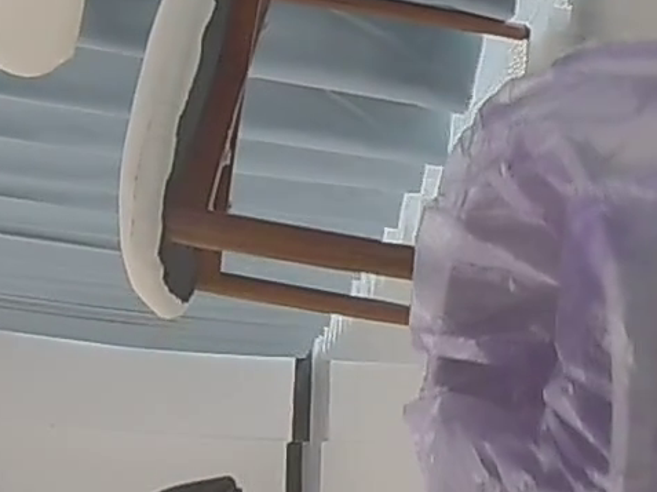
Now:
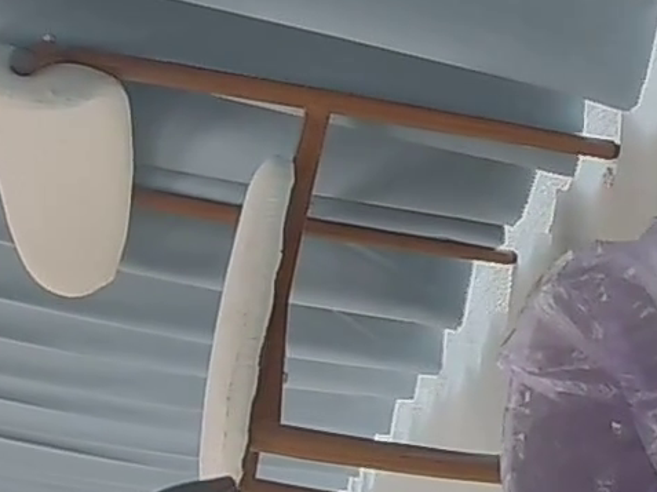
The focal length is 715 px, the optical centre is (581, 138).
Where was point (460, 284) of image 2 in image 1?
[468, 62]
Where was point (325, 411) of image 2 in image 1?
[318, 205]
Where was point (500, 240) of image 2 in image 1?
[511, 11]
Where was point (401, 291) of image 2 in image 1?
[400, 68]
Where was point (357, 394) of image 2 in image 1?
[353, 186]
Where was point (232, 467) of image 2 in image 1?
[148, 266]
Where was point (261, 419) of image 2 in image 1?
[182, 208]
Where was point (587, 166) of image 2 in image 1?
out of view
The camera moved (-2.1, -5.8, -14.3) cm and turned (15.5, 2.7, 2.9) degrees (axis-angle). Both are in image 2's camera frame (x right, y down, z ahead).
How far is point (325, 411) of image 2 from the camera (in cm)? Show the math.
Match in image 1: (318, 205)
Lens distortion: too large to triangulate
Depth ~ 146.1 cm
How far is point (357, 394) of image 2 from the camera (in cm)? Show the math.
Match in image 1: (353, 186)
Lens distortion: too large to triangulate
Depth ~ 142.0 cm
